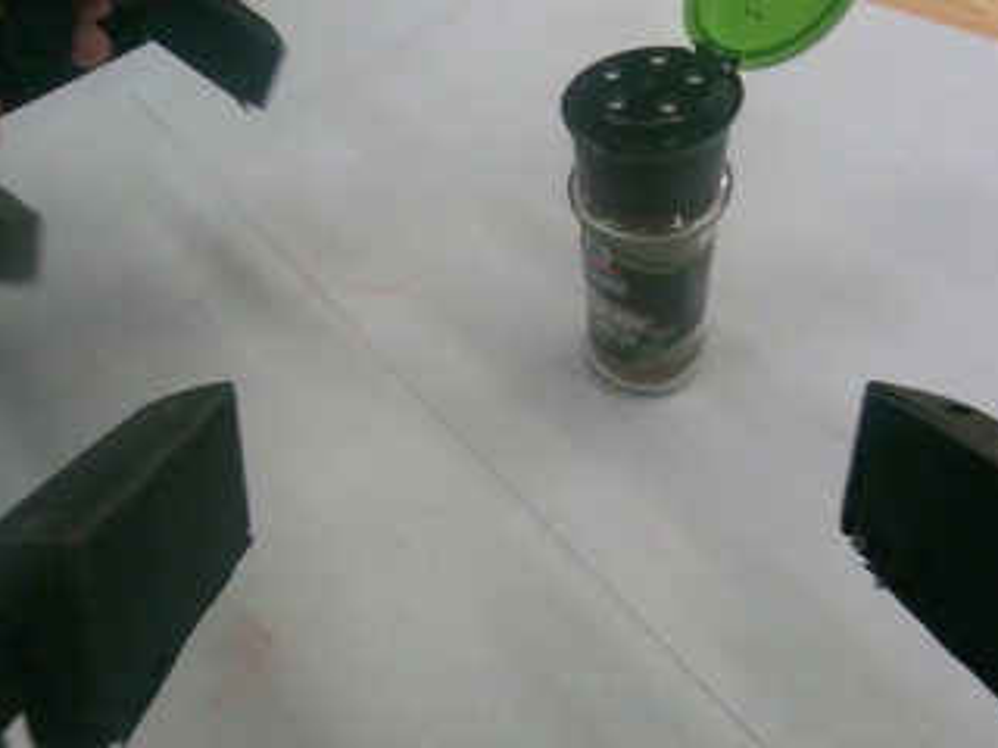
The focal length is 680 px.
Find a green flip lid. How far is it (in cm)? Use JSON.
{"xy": [756, 32], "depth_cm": 15.8}
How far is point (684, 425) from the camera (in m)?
0.22
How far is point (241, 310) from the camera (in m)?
0.29
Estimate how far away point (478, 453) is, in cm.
22.9
